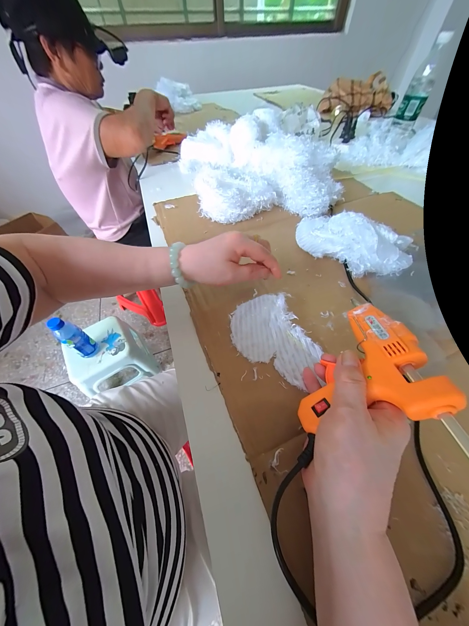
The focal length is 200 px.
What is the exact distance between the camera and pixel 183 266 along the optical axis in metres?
0.234

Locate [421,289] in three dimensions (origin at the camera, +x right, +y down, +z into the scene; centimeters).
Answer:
(27.7, -3.5, 29.9)

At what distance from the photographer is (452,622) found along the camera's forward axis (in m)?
0.138

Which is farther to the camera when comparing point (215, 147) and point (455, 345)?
point (215, 147)

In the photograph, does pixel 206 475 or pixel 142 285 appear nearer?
pixel 142 285

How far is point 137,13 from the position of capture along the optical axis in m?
1.449

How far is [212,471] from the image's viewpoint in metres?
0.388

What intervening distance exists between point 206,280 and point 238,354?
9.9 cm

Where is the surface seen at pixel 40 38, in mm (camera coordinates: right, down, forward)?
(-508, -719, 529)

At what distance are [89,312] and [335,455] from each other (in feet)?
5.029

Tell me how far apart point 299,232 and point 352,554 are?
0.389 meters

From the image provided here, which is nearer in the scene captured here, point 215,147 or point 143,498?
point 143,498

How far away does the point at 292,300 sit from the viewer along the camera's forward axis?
0.297 m

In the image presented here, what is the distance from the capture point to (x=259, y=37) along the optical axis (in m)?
1.634

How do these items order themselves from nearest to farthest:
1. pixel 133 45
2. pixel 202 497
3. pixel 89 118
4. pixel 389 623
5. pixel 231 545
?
1. pixel 389 623
2. pixel 231 545
3. pixel 202 497
4. pixel 89 118
5. pixel 133 45

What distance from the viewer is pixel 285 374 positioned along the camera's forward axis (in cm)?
23.6

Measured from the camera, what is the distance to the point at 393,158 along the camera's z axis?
0.591 metres

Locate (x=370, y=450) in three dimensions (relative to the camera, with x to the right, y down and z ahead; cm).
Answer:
(8.9, 9.0, 13.2)

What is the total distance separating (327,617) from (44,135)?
1124 mm

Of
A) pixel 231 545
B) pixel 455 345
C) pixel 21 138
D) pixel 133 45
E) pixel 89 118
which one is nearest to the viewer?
pixel 455 345

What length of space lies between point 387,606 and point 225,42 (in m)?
2.738

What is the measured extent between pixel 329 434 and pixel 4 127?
1328mm

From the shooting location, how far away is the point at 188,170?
60.1 cm
